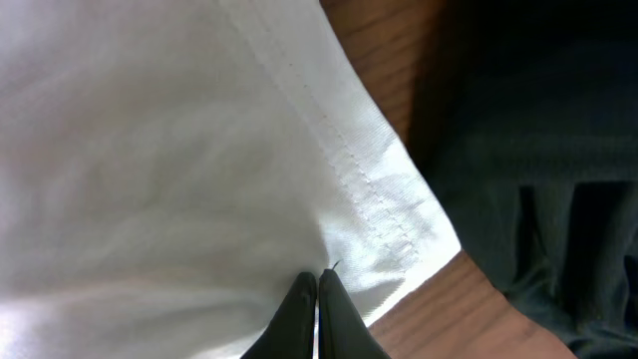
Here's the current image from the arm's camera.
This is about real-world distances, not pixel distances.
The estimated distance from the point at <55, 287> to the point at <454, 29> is 12.5 centimetres.
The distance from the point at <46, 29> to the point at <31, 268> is 5.4 centimetres.
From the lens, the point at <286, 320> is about 6.5 centimetres away.
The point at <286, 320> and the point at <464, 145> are 5.9 centimetres apart.
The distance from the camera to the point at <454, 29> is 9.2 centimetres.
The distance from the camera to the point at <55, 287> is 7.8 centimetres.
